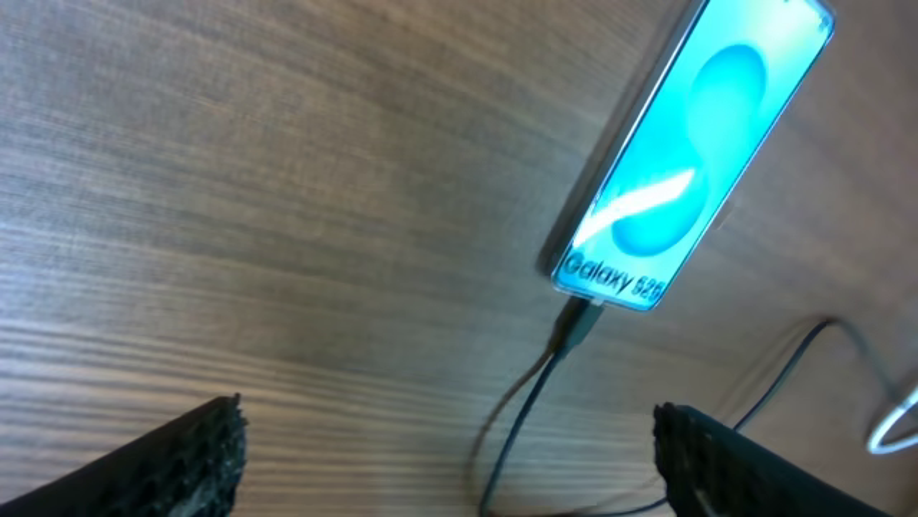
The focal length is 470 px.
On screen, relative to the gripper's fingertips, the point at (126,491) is lower.
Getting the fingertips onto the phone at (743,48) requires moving 11.2 centimeters right, 6.7 centimeters up and 12.8 centimeters forward.
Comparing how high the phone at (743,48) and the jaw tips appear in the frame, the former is higher.
